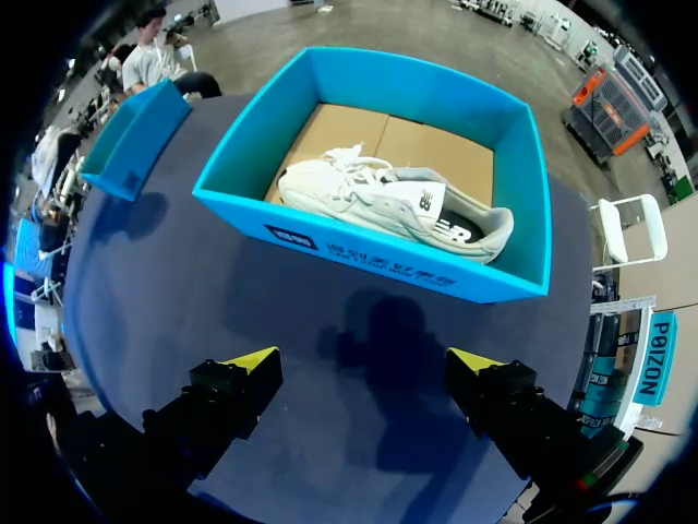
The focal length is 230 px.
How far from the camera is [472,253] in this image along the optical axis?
8.66 inches

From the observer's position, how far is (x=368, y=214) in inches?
9.02

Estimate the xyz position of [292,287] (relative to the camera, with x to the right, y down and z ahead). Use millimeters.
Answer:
(-98, 26, 305)

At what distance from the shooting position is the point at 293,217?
177mm

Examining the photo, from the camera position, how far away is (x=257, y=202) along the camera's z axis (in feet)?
0.584

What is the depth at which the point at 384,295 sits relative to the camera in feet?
1.002

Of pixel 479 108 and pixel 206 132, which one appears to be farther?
pixel 206 132

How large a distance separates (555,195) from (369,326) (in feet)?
1.543

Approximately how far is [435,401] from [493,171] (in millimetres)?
394

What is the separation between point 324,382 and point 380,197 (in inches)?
9.61

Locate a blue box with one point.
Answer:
(135,135)

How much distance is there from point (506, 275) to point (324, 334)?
23.0cm

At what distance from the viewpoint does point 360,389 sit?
0.924 feet

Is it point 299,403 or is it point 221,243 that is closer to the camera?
point 299,403

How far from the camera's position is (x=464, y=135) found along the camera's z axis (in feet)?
1.143

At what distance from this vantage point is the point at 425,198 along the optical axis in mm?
214

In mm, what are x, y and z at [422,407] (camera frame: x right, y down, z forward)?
(83, 198, 277)

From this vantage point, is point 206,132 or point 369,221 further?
point 206,132
